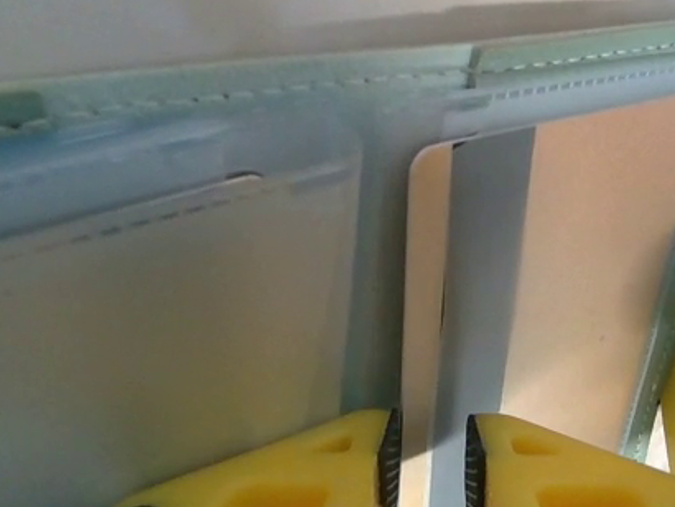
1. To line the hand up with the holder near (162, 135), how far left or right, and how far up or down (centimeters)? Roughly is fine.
left: 3; up: 5
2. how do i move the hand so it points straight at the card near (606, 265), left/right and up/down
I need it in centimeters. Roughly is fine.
right: 3; up: 2
